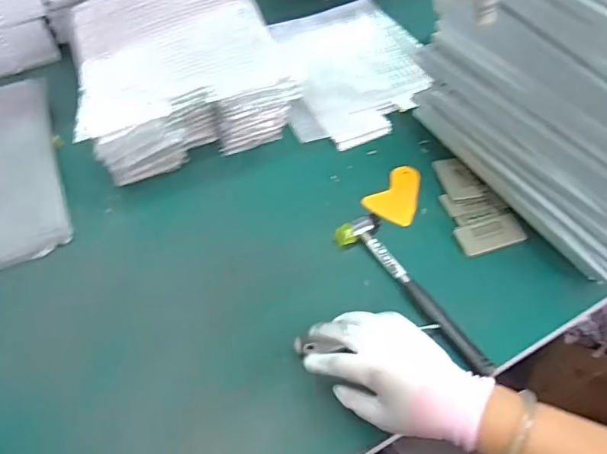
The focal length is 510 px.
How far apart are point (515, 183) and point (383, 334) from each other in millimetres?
276

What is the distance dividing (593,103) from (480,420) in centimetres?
31.0

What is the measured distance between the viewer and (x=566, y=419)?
424mm

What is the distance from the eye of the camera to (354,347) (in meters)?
0.487

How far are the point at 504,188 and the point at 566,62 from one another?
19.4cm

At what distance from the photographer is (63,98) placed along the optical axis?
0.784 meters

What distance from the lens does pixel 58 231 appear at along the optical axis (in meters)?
0.658

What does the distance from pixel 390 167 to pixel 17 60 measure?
67.3 cm

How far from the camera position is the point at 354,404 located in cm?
48.8

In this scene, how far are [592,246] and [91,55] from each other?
27.79 inches

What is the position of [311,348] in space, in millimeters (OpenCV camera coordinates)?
(9, 132, 549)

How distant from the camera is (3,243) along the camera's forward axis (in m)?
0.633

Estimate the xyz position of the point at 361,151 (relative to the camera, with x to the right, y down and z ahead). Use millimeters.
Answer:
(88, -116, 771)

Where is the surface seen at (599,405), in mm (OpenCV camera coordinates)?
(589, 355, 1005)

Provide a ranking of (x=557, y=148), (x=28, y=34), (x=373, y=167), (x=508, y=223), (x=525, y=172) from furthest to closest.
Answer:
1. (x=28, y=34)
2. (x=373, y=167)
3. (x=508, y=223)
4. (x=525, y=172)
5. (x=557, y=148)

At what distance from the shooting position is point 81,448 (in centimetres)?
57.9

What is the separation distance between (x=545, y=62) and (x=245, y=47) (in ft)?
1.192

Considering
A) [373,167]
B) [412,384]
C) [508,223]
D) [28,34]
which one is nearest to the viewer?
[412,384]

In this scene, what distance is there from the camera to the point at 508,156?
610mm

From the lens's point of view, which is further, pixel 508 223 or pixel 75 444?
pixel 508 223

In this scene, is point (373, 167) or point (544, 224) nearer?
point (544, 224)

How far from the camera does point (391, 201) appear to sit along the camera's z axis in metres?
0.702

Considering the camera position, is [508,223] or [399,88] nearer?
[508,223]
